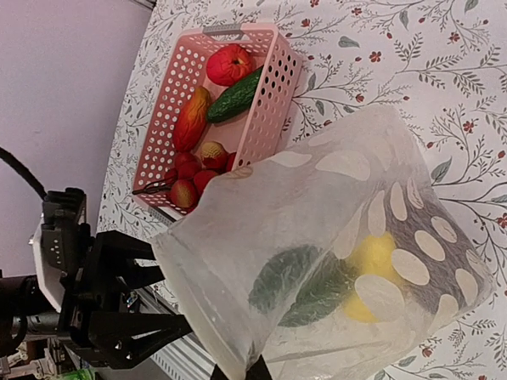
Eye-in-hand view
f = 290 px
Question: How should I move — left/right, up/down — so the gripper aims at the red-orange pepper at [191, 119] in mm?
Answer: left 71 and up 17

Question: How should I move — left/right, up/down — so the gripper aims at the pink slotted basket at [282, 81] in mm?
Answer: right 58 and up 80

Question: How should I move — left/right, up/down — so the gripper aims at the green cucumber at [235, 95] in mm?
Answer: left 1 and up 57

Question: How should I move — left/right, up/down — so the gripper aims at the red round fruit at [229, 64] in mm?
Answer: left 10 and up 103

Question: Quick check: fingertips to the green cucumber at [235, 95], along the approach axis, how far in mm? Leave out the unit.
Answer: 355

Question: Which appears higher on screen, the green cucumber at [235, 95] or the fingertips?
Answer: the green cucumber at [235, 95]

